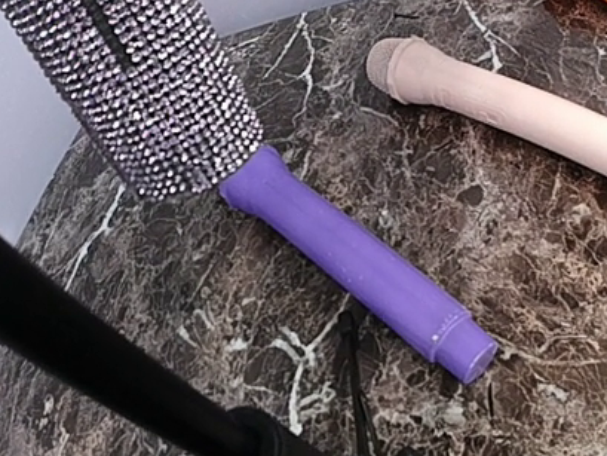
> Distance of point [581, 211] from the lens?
Roughly 26.3 centimeters from the viewpoint.
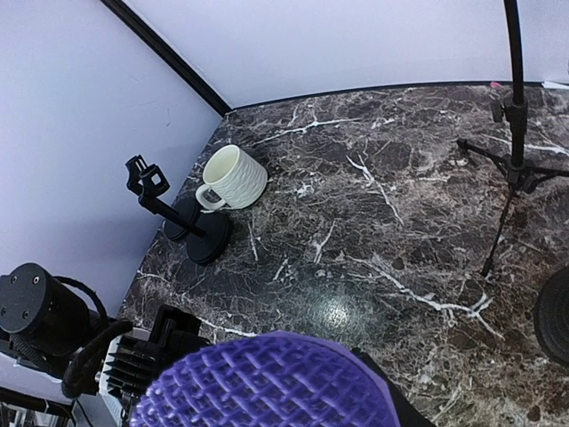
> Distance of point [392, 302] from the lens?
Roughly 34.0 centimeters from the viewpoint.
